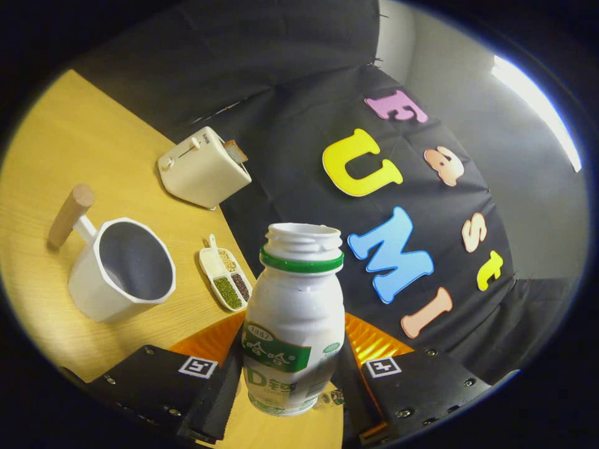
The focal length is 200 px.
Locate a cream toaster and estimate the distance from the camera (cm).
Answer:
(203, 167), 39.7 cm

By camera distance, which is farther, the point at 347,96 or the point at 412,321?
the point at 347,96

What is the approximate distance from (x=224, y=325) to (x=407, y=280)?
2.627 ft

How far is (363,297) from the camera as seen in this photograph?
71.5 cm

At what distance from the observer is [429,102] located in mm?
852

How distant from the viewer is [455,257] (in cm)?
71.9

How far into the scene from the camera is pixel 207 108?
79.2 cm

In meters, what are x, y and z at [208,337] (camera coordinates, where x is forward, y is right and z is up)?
(0.091, -0.051, -0.073)

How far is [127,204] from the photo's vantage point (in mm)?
245

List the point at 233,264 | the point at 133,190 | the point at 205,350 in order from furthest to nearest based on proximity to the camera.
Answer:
the point at 233,264, the point at 133,190, the point at 205,350

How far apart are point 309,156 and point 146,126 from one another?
647 millimetres

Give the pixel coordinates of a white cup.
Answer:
(121,269)

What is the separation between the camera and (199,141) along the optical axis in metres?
0.390

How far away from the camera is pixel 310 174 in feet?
2.620

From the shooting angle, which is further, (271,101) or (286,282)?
(271,101)

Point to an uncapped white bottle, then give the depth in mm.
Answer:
[294, 318], 82 mm

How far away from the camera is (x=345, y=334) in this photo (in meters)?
0.100

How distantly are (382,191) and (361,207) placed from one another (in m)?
0.124

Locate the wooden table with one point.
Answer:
[77,143]

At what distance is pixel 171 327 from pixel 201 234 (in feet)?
1.011

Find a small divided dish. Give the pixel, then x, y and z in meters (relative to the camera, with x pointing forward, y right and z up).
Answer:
(224, 279), at (0.374, -0.148, -0.125)

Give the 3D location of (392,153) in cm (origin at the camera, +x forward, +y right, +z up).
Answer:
(80.4, 41.7, 37.1)
